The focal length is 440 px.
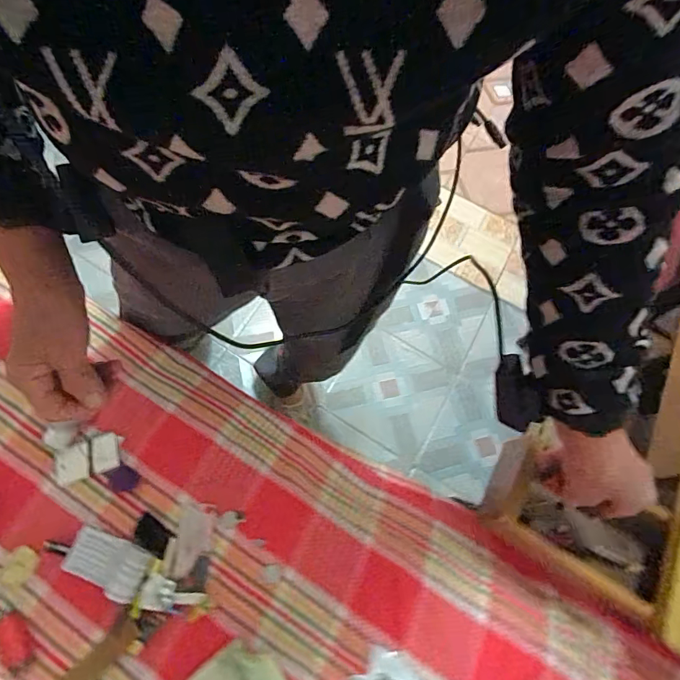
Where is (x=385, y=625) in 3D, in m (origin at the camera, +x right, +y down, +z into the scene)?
(0.045, 0.308, 0.514)

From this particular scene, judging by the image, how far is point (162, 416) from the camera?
0.569 m

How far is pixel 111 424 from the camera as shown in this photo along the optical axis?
21.43 inches

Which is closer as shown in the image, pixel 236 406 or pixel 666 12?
pixel 666 12

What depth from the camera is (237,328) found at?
1.279m

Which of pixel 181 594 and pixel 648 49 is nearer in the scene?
pixel 648 49

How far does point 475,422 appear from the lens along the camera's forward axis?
4.371ft

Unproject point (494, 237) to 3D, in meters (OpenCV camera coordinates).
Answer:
(0.523, -0.359, 1.562)

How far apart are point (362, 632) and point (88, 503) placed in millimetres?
341

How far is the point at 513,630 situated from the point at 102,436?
528 millimetres

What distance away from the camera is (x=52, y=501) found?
517mm

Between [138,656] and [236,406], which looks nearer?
[138,656]

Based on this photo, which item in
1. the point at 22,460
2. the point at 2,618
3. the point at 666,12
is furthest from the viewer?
the point at 22,460

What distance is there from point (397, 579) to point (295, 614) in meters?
0.120

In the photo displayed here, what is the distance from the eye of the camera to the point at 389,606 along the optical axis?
1.709ft

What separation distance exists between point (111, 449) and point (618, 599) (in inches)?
24.34

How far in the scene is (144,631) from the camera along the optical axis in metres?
0.477

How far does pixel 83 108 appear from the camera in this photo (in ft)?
0.616

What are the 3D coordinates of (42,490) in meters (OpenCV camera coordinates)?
(-0.357, 0.177, 0.516)

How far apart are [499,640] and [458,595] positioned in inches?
2.27

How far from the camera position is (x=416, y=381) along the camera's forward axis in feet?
4.469

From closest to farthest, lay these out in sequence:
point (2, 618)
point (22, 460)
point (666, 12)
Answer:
1. point (666, 12)
2. point (2, 618)
3. point (22, 460)

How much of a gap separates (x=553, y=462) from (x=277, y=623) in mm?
349
